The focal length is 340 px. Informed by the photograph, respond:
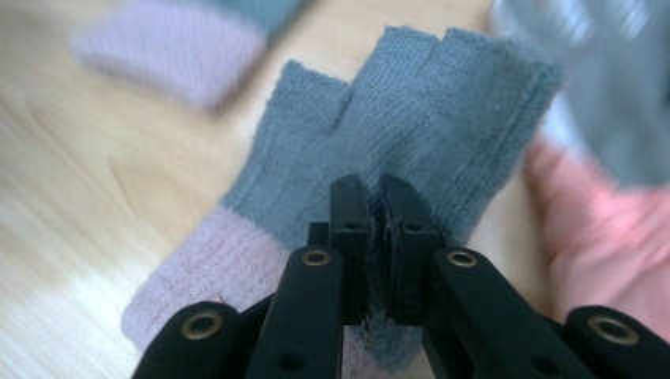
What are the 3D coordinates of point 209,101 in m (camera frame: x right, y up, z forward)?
(-0.057, 0.040, 0.156)

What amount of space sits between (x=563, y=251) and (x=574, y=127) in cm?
4.8

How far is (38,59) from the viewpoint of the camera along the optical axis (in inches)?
7.19

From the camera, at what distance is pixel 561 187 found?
0.128 metres

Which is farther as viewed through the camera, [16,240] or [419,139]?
[16,240]

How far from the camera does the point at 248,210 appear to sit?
0.128 meters

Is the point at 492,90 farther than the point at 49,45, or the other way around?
the point at 49,45

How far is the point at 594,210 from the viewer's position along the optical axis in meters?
0.115

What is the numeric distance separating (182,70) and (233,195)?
0.063m

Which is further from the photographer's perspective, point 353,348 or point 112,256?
point 112,256

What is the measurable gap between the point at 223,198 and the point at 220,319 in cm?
10.1

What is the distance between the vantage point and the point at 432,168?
97mm

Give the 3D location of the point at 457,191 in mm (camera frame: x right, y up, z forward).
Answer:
(33, -1, 92)

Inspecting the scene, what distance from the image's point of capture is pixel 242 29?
0.172 meters

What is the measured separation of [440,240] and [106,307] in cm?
13.2

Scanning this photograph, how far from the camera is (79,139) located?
6.43 inches

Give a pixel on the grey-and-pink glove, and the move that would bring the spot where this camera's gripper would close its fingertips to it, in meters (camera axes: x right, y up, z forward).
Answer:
[411, 125], offset (0.014, 0.025, -0.010)

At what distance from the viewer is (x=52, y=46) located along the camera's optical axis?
0.186 m
